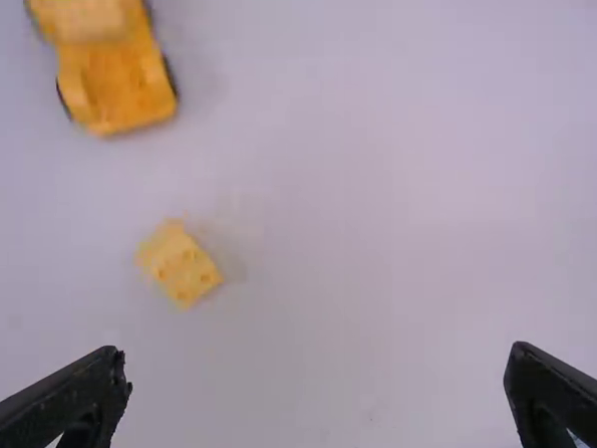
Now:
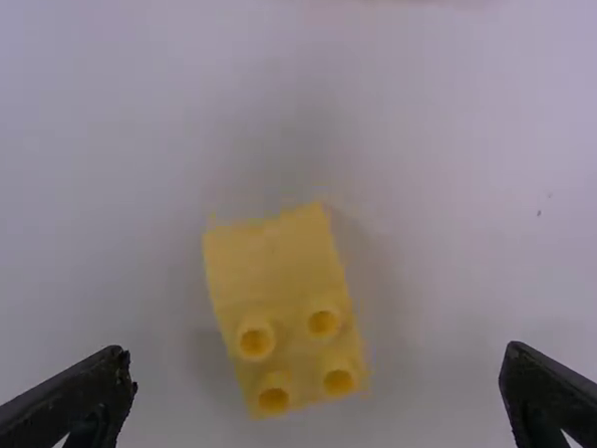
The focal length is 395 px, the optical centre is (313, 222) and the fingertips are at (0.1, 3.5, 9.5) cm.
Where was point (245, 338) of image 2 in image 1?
[162, 276]
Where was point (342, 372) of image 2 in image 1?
[205, 275]
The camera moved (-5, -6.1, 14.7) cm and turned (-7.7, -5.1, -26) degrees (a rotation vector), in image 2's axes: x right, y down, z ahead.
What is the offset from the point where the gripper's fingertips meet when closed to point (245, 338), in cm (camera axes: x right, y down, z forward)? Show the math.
Same point in image 1: (162, 276)
Lens distortion: small
Without the rotation = (162, 276) rotated by (7.7, 5.1, 26) degrees = (203, 162)
Disparity in y = 162 − 338 = -176 px
Pixels from centre = 162 − 222 = -60 px
Depth = (focal length × move down − pixels from centre × move ahead) ÷ disparity = (395 × (-6.1) − (-60) × 14.7) ÷ (-176) = (-2409.5 − (-882)) ÷ (-176) = -1527.5 ÷ (-176) = 8.7 cm
Right of the camera = (x − centre x) × depth ÷ focal length = (245 − 313) × 8.7 ÷ 395 = -1.5 cm
Down from the camera = (y − centre y) × depth ÷ focal length = (338 − 222) × 8.7 ÷ 395 = 2.6 cm
From the fingertips = (right, down, depth) − fingertips = (-1.5, 2.6, 8.7) − (0.1, 3.5, 9.5) = (-1.6, -0.9, -0.8) cm
Between the fingers? maybe
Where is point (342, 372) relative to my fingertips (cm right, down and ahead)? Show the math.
Same point in image 1: (205, 275)
Lens distortion: small
Without the rotation = (205, 275) rotated by (7.7, 5.1, 26) degrees = (241, 179)
Disparity in y = 179 − 372 = -193 px
Pixels from centre = 179 − 222 = -43 px
Depth = (focal length × move down − pixels from centre × move ahead) ÷ disparity = (395 × (-6.1) − (-43) × 14.7) ÷ (-193) = (-2409.5 − (-632.1)) ÷ (-193) = -1777.4 ÷ (-193) = 9.2 cm
Right of the camera = (x − centre x) × depth ÷ focal length = (342 − 313) × 9.2 ÷ 395 = 0.7 cm
Down from the camera = (y − centre y) × depth ÷ focal length = (372 − 222) × 9.2 ÷ 395 = 3.5 cm
From the fingertips = (right, down, depth) − fingertips = (0.7, 3.5, 9.2) − (0.1, 3.5, 9.5) = (0.6, 0.0, -0.3) cm
Between the fingers? yes
